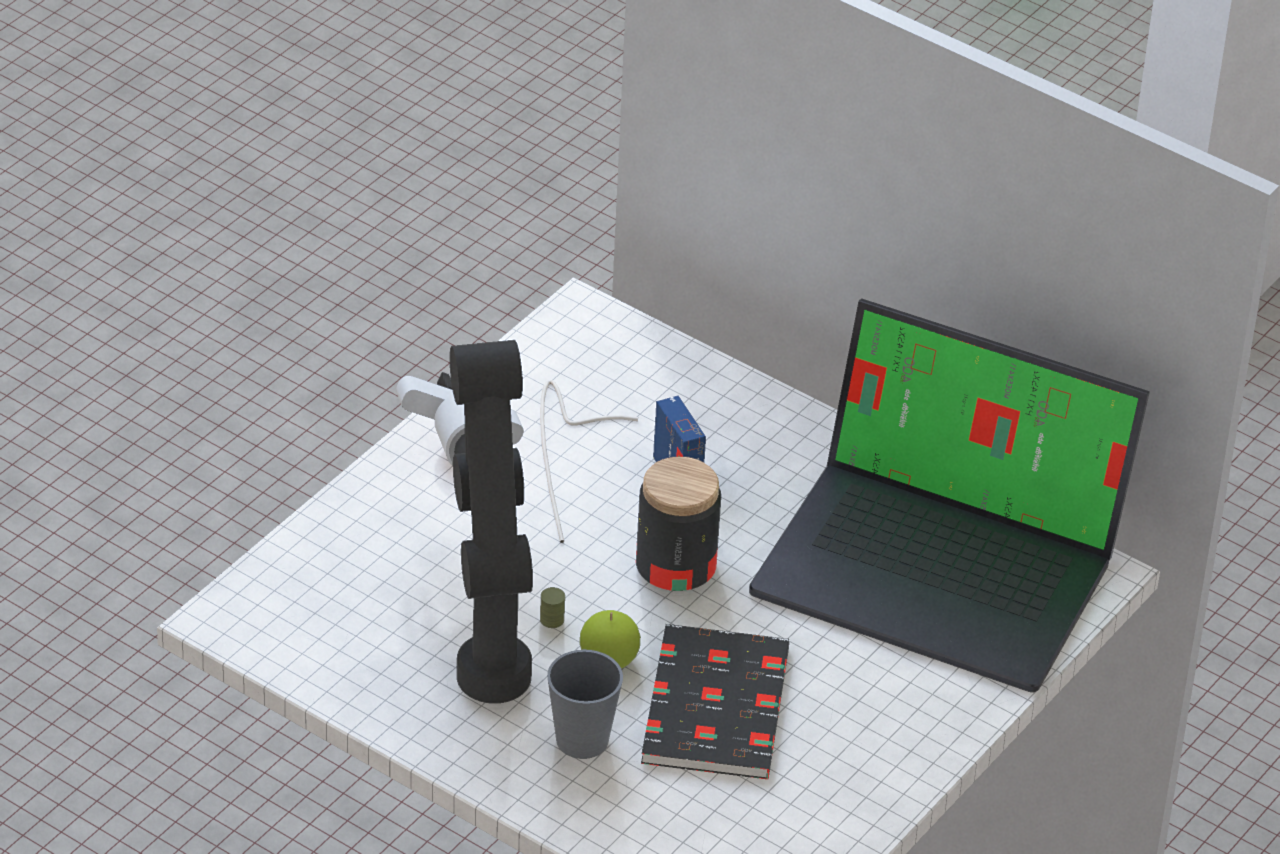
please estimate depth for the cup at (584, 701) 4.57 metres
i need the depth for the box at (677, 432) 4.90 metres
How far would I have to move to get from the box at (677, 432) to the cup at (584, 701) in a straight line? 0.44 metres
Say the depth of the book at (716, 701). 4.69 metres
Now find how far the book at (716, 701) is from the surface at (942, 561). 0.34 metres
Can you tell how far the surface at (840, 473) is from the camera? 4.97 metres
